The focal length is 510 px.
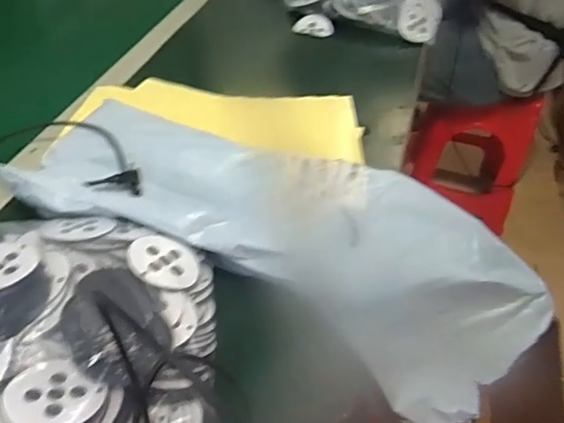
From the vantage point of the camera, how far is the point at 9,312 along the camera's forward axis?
1.120 feet

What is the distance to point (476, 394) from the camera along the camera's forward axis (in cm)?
47.9

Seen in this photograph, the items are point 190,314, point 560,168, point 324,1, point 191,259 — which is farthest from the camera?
point 560,168

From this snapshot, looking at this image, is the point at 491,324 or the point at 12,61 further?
the point at 12,61

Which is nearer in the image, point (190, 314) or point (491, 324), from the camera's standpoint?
point (190, 314)

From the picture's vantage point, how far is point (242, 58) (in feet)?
3.70

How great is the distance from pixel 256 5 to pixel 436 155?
0.74 metres

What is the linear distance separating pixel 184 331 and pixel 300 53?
0.66m

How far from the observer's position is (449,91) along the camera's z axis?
131.0 cm

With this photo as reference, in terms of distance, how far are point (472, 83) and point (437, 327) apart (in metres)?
0.97

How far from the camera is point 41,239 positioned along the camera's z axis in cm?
41.8

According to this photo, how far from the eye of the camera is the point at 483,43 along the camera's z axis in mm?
1281

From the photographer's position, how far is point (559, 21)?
3.971 ft

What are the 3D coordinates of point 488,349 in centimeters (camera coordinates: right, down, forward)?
(19.8, 13.3, 49.4)

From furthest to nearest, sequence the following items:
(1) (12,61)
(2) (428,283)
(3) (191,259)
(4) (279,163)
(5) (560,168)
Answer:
(5) (560,168)
(1) (12,61)
(4) (279,163)
(2) (428,283)
(3) (191,259)

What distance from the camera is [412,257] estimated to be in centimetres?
49.0

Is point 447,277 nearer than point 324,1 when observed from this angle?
Yes

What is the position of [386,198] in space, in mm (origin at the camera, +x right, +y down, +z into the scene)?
(102, -12, 511)

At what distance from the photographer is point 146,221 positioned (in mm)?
458

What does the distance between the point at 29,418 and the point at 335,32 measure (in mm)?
767

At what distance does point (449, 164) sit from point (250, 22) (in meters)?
0.82

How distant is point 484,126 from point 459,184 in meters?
0.23

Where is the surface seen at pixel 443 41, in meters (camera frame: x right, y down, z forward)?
(0.392, -0.412, 1.289)
